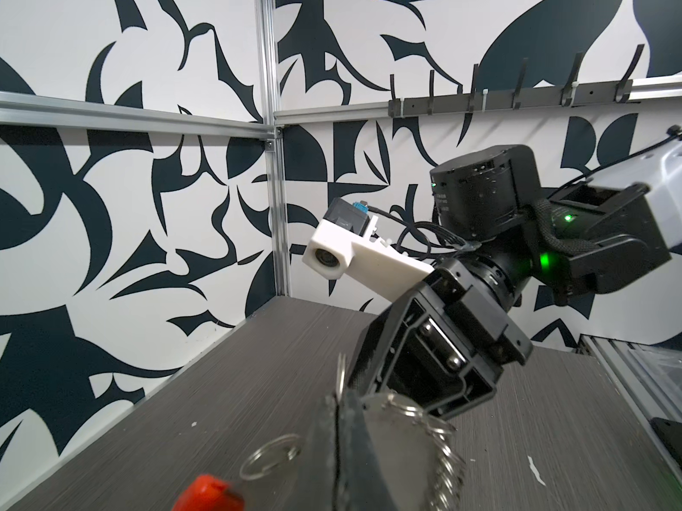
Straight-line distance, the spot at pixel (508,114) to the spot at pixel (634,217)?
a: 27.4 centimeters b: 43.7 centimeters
b
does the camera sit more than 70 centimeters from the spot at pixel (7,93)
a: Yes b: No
b
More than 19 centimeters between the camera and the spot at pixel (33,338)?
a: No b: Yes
b
